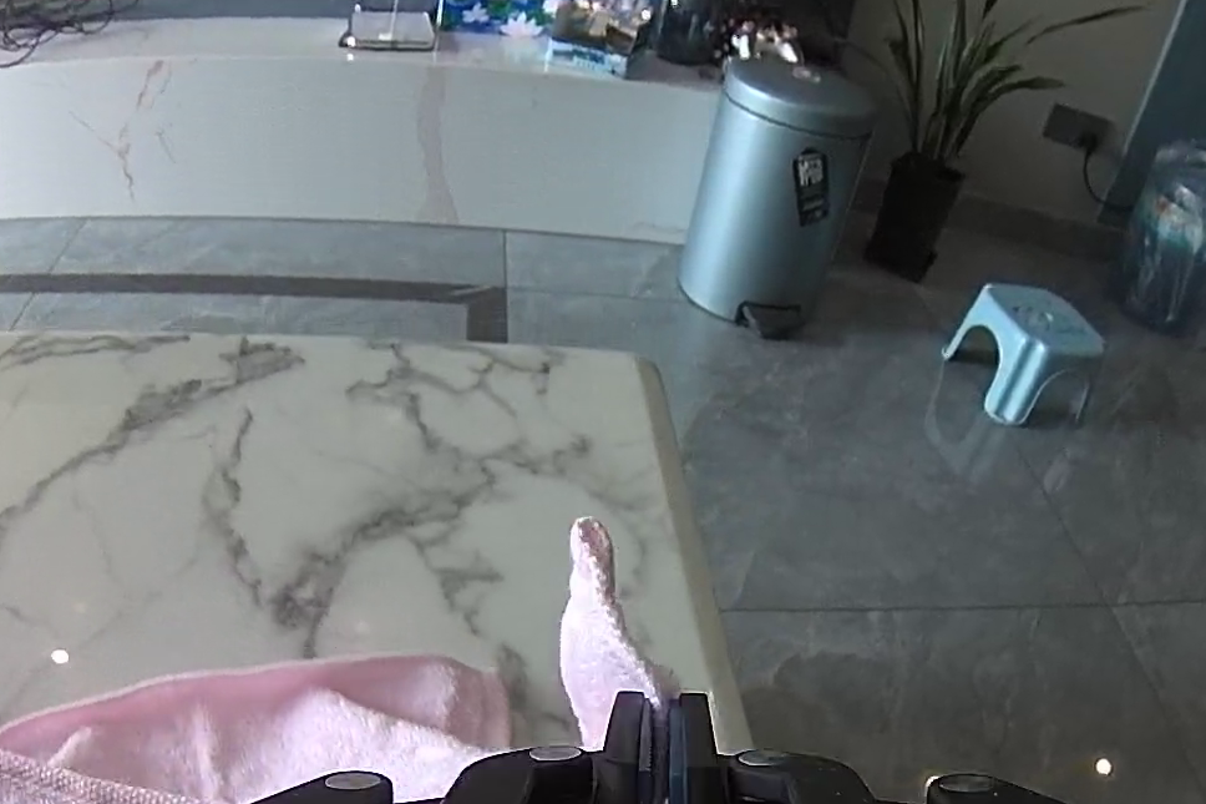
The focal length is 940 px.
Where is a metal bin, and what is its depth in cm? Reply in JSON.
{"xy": [769, 187], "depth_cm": 138.3}
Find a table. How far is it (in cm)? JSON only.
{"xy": [172, 471], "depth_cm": 50.6}
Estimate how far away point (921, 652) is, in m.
1.085
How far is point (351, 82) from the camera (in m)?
1.392
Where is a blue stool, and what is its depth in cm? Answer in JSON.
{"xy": [1024, 349], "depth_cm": 143.3}
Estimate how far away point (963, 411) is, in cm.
148.8
